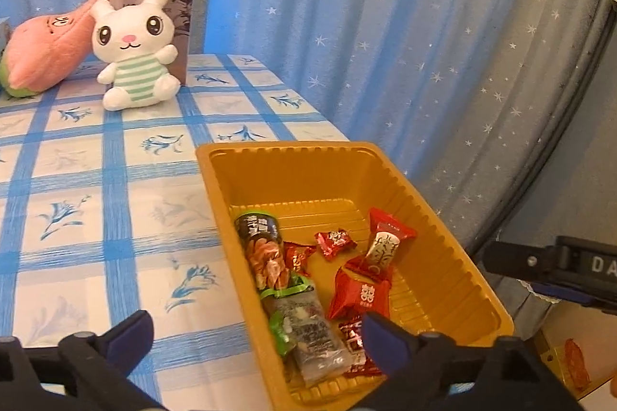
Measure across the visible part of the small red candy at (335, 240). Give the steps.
Real size ≈ 3.5 cm
Opposite edges: (318, 249), (348, 234)
Size in the image = √((348 - 318)² + (249 - 234)²) = 34 px
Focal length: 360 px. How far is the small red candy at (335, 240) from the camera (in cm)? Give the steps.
Distance from the camera = focal length · real size / size in the image = 360 · 3.5 / 34 = 37.1 cm
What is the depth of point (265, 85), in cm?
63.9
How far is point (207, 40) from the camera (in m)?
0.75
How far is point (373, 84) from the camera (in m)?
0.83
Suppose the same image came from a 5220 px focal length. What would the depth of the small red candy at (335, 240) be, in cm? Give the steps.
Distance from the camera = focal length · real size / size in the image = 5220 · 3.5 / 34 = 537.4 cm
